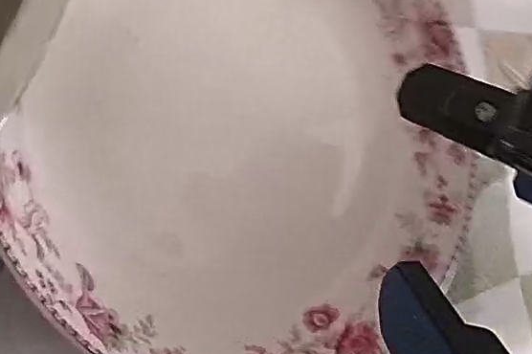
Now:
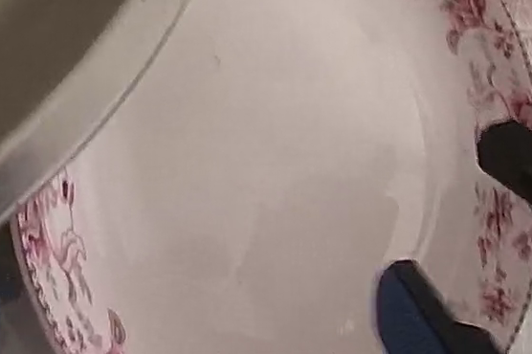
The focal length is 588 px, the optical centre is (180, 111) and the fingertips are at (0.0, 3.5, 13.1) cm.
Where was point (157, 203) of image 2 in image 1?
[104, 167]
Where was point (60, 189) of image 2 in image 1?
[16, 168]
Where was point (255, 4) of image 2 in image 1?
out of view
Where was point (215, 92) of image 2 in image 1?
[138, 65]
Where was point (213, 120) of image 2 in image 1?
[141, 88]
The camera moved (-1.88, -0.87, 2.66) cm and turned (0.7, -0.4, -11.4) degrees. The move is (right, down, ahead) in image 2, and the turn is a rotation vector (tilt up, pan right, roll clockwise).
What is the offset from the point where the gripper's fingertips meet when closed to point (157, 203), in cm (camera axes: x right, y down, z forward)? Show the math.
In image 1: (104, 167)
Lens distortion: small
With the camera's turn undone = (104, 167) rotated by (-0.7, 0.4, 11.4) degrees = (98, 158)
Shift in x = 98 − 157 = -59 px
Pixels from centre = 98 − 180 = -82 px
Depth = (focal length × move right − pixels from centre × move ahead) / shift = (588 × (-1.88) − (-82) × 2.66) / (-59) = (-1105.44 − (-218.12)) / (-59) = -887.32 / (-59) = 15.0 cm
Right of the camera = (x − centre x) × depth / focal length = (157 − 180) × 15.0 / 588 = -0.6 cm
Down from the camera = (y − centre y) × depth / focal length = (203 − 111) × 15.0 / 588 = 2.3 cm
Offset = (right, down, depth) − fingertips = (-0.6, 2.3, 15.0) − (0.0, 3.5, 13.1) = (-0.6, -1.2, 1.9) cm
Would the fingertips close on that exact spot? no
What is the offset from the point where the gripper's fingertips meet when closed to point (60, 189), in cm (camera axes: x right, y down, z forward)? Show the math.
In image 1: (16, 168)
Lens distortion: too large to triangulate
Estimated depth ≈ 12.6 cm
Right of the camera = (x − centre x) × depth / focal length = (60 − 180) × 12.6 / 588 = -2.6 cm
Down from the camera = (y − centre y) × depth / focal length = (189 − 111) × 12.6 / 588 = 1.7 cm
Offset = (right, down, depth) − fingertips = (-2.6, 1.7, 12.6) − (0.0, 3.5, 13.1) = (-2.6, -1.8, -0.5) cm
Would the fingertips close on that exact spot? no
